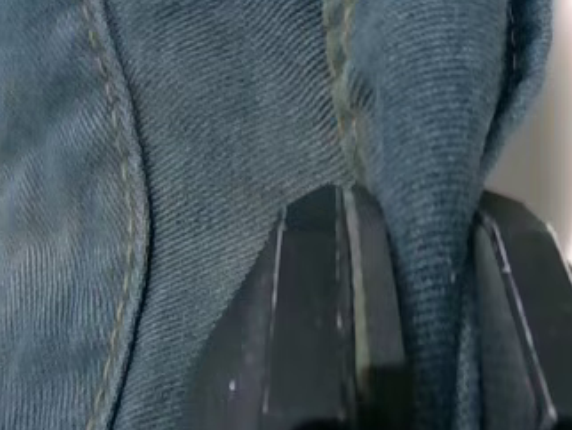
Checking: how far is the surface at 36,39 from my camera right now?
13 centimetres
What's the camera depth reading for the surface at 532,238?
7 centimetres
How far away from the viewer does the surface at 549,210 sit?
10 centimetres
